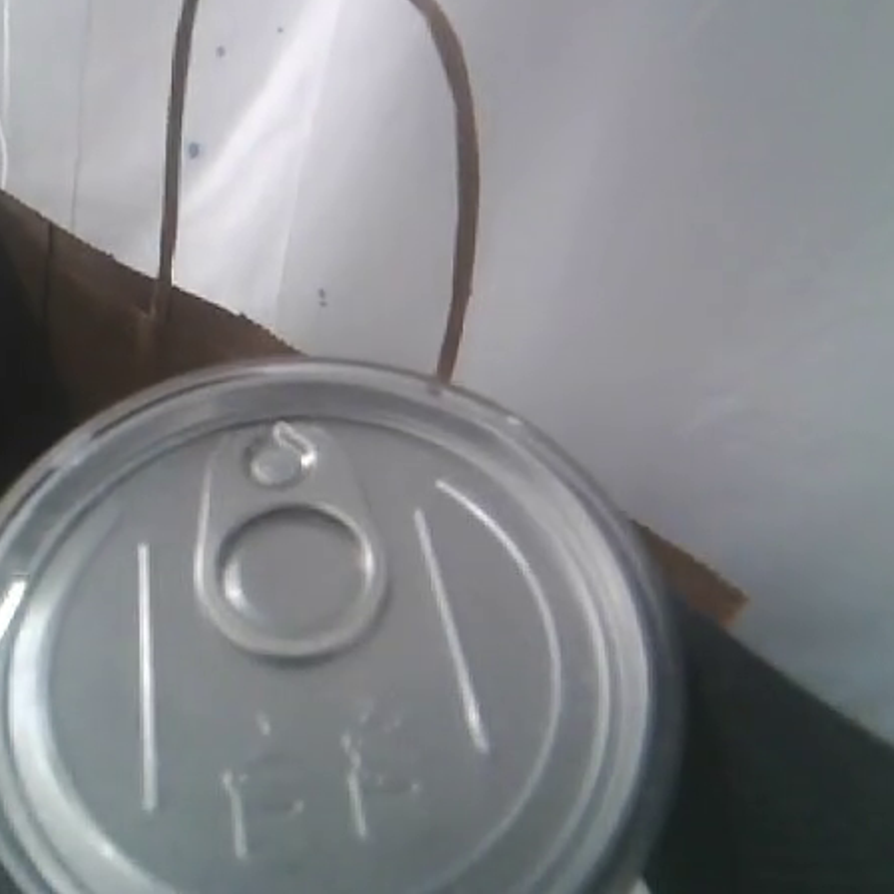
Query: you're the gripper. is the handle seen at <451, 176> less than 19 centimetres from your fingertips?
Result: No
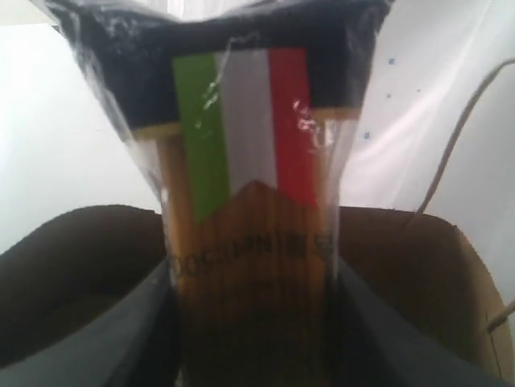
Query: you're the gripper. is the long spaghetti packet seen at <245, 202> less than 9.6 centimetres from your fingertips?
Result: Yes
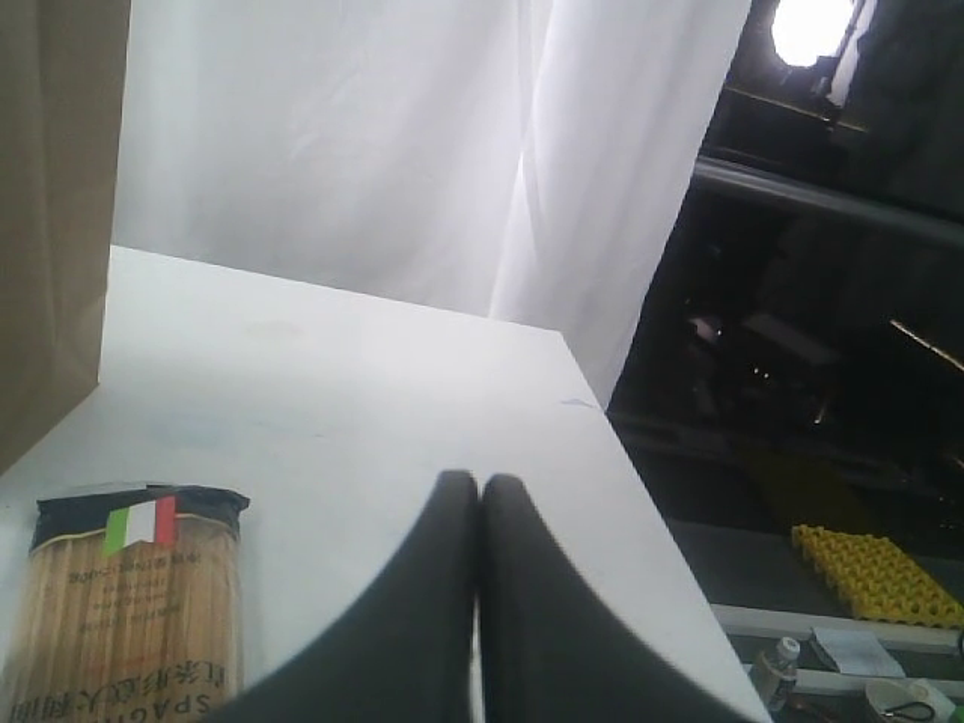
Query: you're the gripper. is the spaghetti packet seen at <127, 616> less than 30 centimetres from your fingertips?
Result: Yes
